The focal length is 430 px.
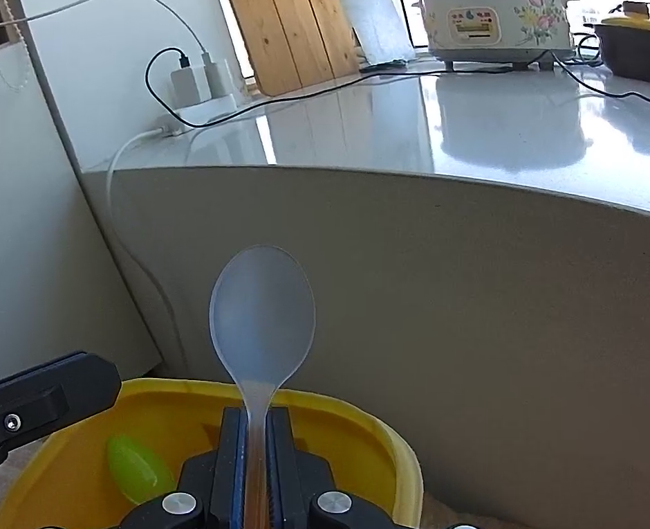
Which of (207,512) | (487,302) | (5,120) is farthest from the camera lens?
(5,120)

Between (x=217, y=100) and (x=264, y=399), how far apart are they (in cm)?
50.0

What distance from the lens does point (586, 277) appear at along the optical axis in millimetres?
148

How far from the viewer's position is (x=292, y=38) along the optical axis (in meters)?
0.650

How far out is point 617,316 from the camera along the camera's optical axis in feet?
0.470

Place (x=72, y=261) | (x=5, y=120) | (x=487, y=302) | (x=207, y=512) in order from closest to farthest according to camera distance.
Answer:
(x=207, y=512), (x=487, y=302), (x=5, y=120), (x=72, y=261)

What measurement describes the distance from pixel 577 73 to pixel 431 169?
500 mm

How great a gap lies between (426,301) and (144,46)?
502 mm

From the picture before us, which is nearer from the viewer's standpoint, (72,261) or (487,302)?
(487,302)

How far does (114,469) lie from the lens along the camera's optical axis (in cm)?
15.2

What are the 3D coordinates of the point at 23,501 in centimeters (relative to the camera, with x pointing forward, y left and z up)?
(11.2, 11.2, -8.9)

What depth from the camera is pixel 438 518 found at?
225mm

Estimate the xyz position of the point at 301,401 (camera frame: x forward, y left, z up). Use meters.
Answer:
(0.140, 0.007, -0.047)

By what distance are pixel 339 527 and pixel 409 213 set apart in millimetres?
152

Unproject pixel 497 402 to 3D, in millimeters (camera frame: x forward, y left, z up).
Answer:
(205, -94, -70)

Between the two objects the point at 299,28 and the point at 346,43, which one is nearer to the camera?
the point at 299,28

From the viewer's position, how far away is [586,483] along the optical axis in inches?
7.06

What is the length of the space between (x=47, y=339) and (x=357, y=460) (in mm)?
495

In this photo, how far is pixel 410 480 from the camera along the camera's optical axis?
105 millimetres

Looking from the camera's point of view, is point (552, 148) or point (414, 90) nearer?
point (552, 148)

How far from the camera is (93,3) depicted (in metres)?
0.412

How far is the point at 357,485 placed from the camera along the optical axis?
0.449 feet

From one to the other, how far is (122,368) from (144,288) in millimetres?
159
